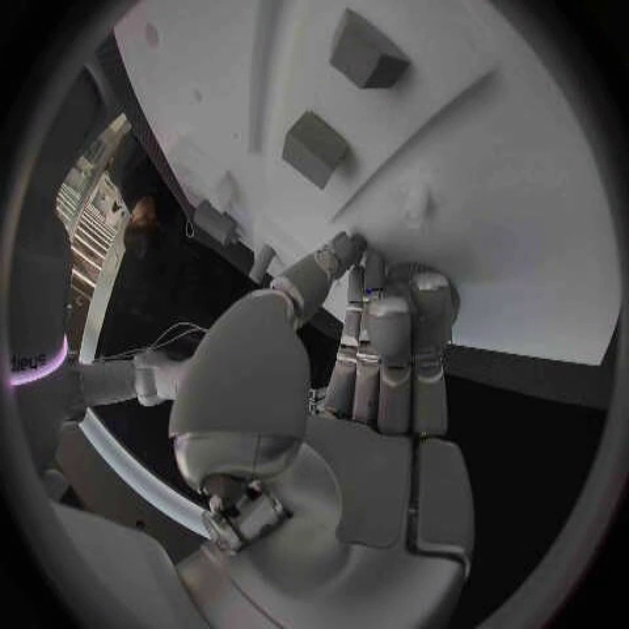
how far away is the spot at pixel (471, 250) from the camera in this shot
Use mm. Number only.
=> 69
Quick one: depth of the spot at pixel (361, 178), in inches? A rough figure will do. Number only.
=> 3
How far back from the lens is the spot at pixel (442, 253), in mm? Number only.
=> 84
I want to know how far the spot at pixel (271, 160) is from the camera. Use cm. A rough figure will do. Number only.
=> 10
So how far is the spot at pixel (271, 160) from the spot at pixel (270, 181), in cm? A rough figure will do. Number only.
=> 2
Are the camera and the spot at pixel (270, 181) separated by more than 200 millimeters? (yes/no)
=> No
